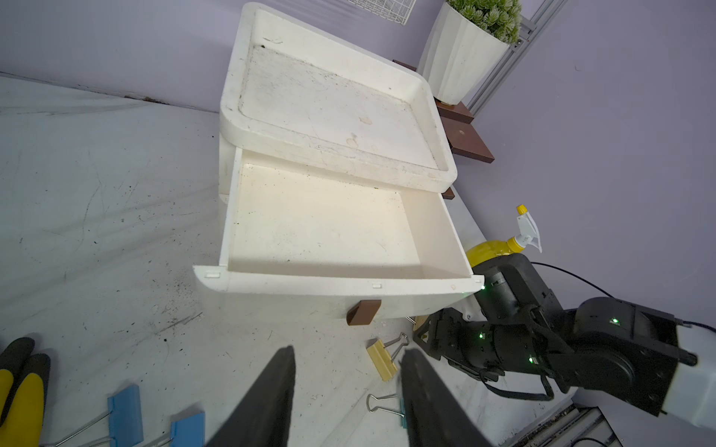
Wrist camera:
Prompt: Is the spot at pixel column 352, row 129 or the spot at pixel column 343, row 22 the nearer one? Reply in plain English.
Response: That would be the spot at pixel column 352, row 129.

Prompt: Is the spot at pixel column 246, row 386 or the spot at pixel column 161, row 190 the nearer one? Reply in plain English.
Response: That would be the spot at pixel column 246, row 386.

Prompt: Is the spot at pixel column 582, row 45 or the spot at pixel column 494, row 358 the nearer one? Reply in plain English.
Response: That would be the spot at pixel column 494, row 358.

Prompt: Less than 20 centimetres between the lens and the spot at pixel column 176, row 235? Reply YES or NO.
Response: NO

